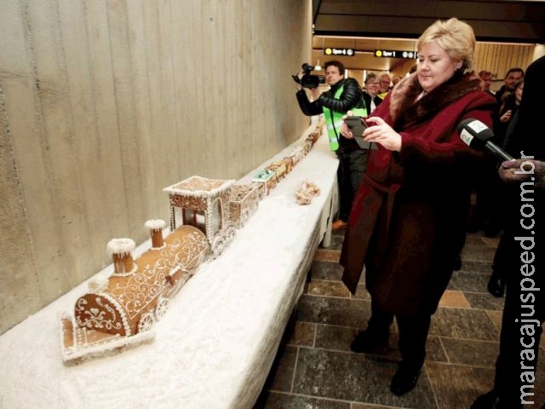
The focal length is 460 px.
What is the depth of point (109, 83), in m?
1.574
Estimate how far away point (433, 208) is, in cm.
166.0
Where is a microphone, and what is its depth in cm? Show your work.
Location: (480, 138)
Edge pixels: (460, 123), (512, 159)
Size in pixels = √((512 − 460)² + (159 − 123)²) = 63 px
Real size ≈ 18.6 cm
Distance from the camera = focal length × real size ÷ size in pixels = 460 × 18.6 ÷ 63 = 135.8 cm
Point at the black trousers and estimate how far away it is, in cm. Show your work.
Location: (349, 177)
Edge pixels: (343, 220), (353, 150)
Size in pixels = √((353 − 343)² + (220 − 150)²) = 71 px
Real size ≈ 57.7 cm
Distance from the camera = focal length × real size ÷ size in pixels = 460 × 57.7 ÷ 71 = 373.8 cm
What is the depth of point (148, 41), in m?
1.758
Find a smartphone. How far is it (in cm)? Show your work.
Location: (358, 130)
Edge pixels: (349, 115), (370, 148)
Size in pixels = √((370 − 349)² + (148 − 115)²) = 39 px
Real size ≈ 15.0 cm
Distance from the camera = focal length × real size ÷ size in pixels = 460 × 15.0 ÷ 39 = 176.9 cm
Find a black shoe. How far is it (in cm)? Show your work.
Location: (369, 341)
Edge pixels: (350, 347), (389, 333)
Size in pixels = √((389 − 350)² + (347 − 333)²) = 41 px
Real size ≈ 19.5 cm
Distance from the camera = focal length × real size ÷ size in pixels = 460 × 19.5 ÷ 41 = 218.8 cm
